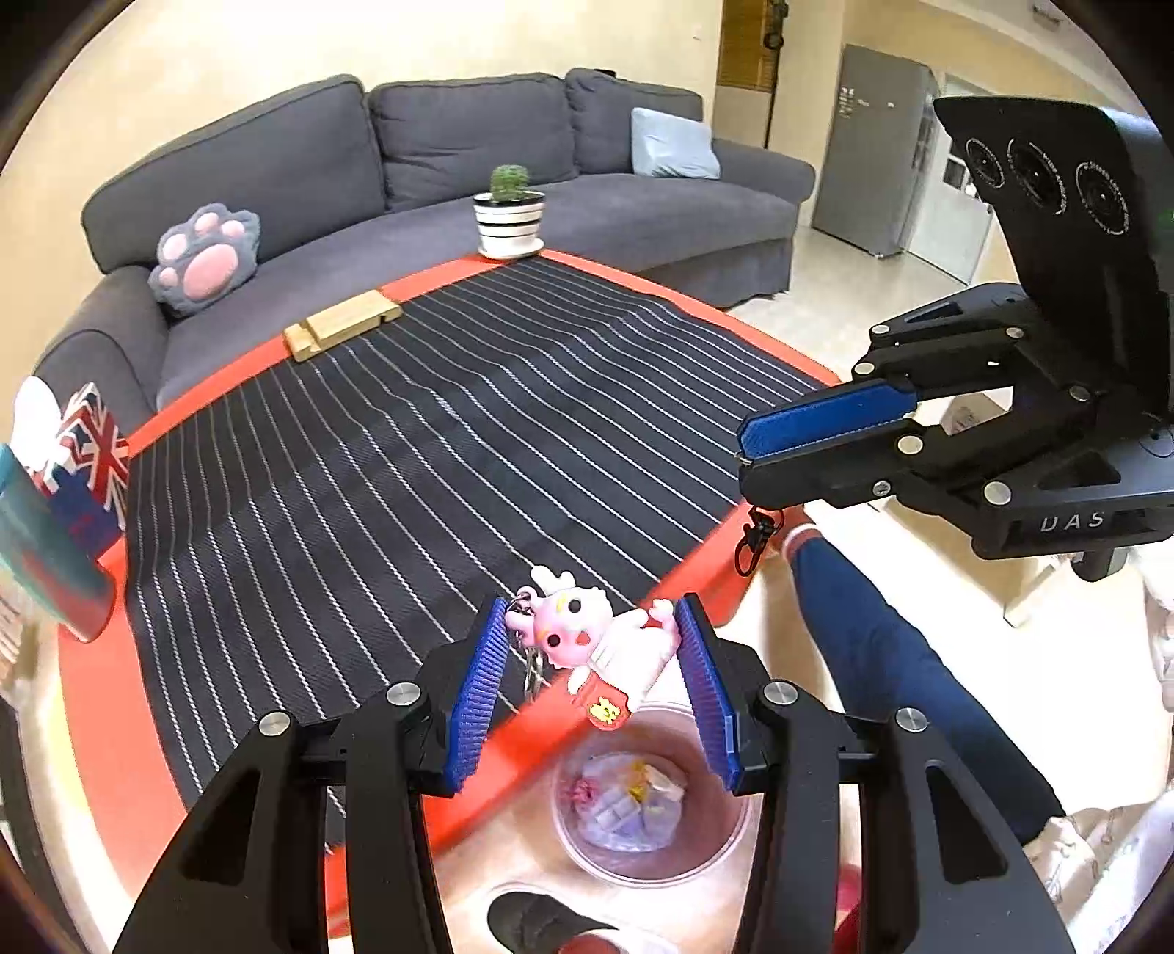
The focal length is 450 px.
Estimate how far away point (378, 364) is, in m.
0.37
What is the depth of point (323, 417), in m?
0.32
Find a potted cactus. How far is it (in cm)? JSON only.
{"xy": [507, 210], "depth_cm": 48.6}
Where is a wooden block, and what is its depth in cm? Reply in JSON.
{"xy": [360, 312], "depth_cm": 41.9}
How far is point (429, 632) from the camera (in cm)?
21.4
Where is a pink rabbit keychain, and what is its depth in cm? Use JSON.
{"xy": [613, 657], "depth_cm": 11.0}
